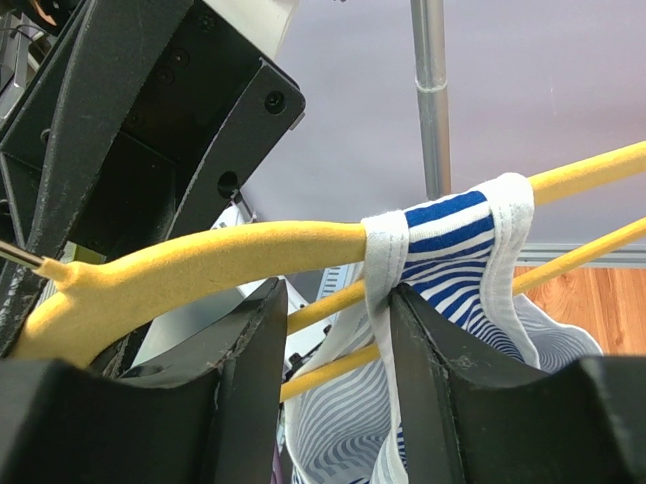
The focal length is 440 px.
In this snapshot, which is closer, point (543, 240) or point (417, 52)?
point (417, 52)

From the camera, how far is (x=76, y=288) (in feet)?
0.322

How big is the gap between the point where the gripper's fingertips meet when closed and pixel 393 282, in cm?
2.5

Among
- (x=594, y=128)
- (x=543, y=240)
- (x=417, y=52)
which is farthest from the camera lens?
(x=543, y=240)

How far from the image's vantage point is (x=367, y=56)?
1.751 ft

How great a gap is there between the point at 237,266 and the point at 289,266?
1.4 centimetres

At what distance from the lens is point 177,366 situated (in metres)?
0.077

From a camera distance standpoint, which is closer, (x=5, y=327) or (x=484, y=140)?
(x=5, y=327)

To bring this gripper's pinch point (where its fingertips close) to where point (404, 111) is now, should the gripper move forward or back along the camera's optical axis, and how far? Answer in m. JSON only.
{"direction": "forward", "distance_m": 0.427}

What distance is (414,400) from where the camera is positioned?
9.6 centimetres

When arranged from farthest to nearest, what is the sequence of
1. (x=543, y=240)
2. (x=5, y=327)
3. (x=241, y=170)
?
(x=543, y=240) → (x=241, y=170) → (x=5, y=327)

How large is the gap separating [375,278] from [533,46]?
47.1cm

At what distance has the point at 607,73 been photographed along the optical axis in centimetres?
47.3

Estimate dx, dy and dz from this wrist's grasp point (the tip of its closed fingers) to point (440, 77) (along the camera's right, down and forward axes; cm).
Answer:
(7.5, -13.0, 14.6)

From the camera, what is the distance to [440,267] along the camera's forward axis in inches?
5.14

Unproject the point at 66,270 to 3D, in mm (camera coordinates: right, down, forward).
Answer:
(-56, 6, 97)

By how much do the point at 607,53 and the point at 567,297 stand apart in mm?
309

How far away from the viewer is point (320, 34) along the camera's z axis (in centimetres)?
52.9

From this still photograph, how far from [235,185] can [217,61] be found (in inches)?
1.60

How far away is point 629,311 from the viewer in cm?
54.1

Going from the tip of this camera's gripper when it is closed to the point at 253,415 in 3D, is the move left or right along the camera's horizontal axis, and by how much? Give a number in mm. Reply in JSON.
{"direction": "left", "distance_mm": 21}

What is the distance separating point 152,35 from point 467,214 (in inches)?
3.99

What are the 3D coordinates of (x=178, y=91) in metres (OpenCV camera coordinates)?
(-0.048, -0.050, 0.145)

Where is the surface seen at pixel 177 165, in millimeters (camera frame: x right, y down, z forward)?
(-52, -28, 157)

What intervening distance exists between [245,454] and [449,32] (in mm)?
516

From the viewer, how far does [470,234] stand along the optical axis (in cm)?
12.2

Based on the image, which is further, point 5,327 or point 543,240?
point 543,240
